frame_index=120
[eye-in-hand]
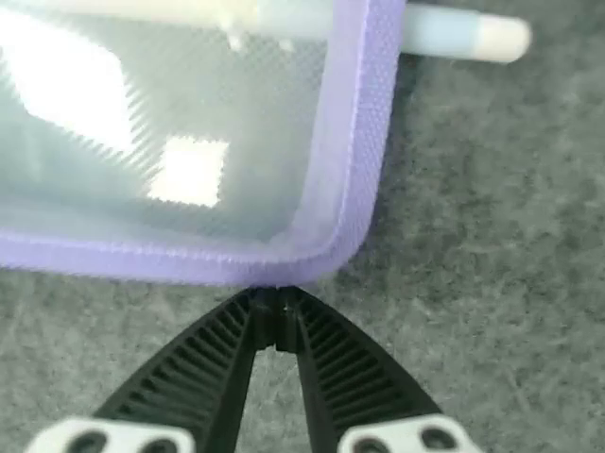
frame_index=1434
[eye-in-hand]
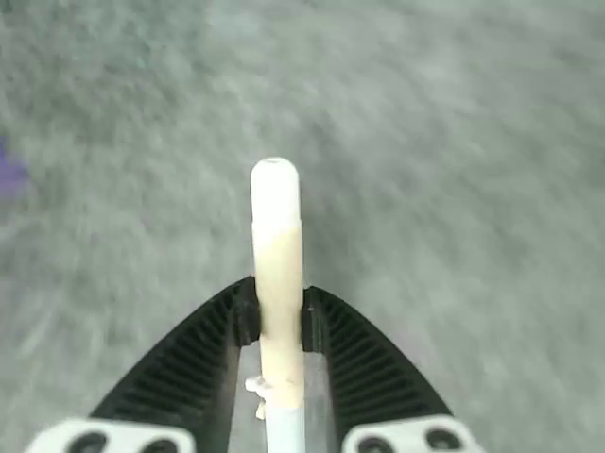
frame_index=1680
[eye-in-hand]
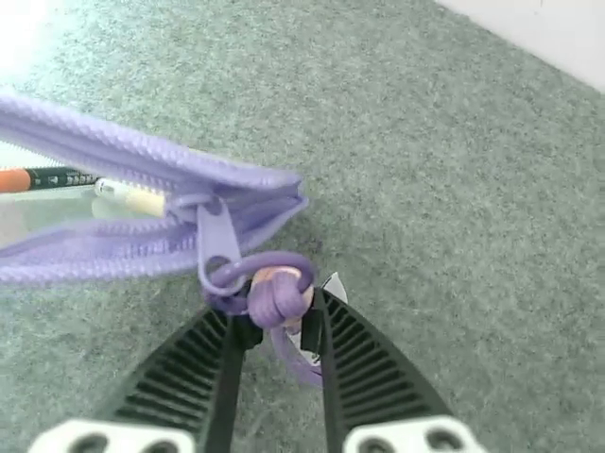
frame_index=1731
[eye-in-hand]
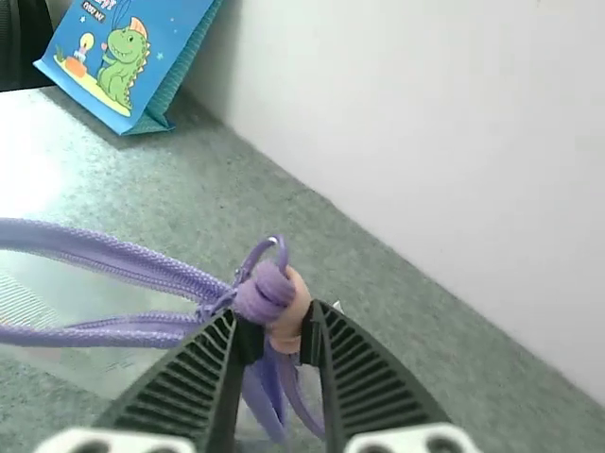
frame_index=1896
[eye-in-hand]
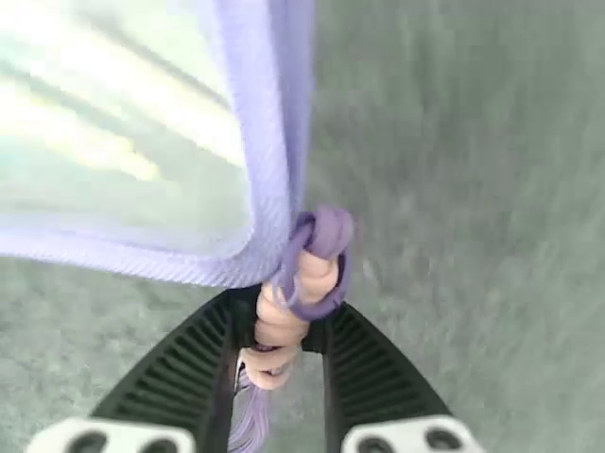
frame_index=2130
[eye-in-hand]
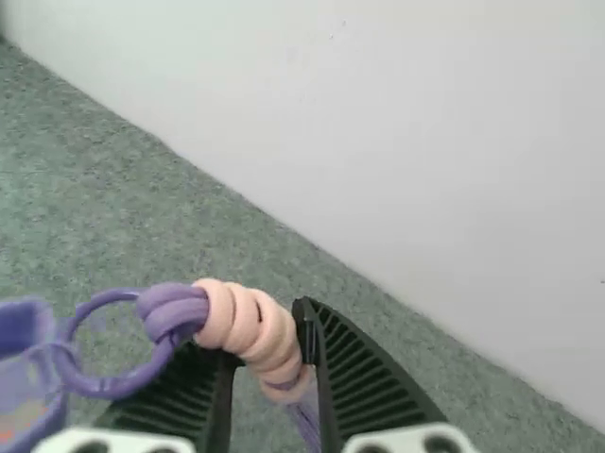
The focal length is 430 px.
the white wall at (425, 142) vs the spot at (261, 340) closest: spot at (261, 340)
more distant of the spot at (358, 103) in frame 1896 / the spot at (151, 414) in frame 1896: spot at (358, 103) in frame 1896
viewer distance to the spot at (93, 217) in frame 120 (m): 0.13
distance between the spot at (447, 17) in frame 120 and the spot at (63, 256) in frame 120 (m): 0.13
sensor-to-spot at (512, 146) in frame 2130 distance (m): 0.29
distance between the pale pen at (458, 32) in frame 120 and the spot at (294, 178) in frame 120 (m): 0.06
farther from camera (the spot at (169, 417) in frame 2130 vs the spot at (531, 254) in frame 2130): spot at (531, 254) in frame 2130
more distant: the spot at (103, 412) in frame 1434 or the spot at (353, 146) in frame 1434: spot at (353, 146) in frame 1434
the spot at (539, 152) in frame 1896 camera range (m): 0.17
